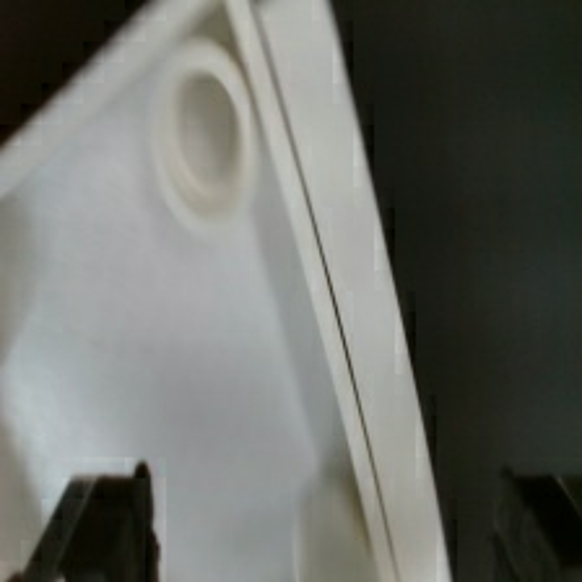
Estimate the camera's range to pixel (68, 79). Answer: Pixel (68, 79) sits about 15 cm away.
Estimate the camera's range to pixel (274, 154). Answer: Pixel (274, 154) sits about 14 cm away.
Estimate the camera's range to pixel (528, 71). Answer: Pixel (528, 71) sits about 17 cm away.
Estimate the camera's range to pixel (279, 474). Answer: Pixel (279, 474) sits about 19 cm away.
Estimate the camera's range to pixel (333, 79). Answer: Pixel (333, 79) sits about 13 cm away.
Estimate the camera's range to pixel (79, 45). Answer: Pixel (79, 45) sits about 15 cm away.
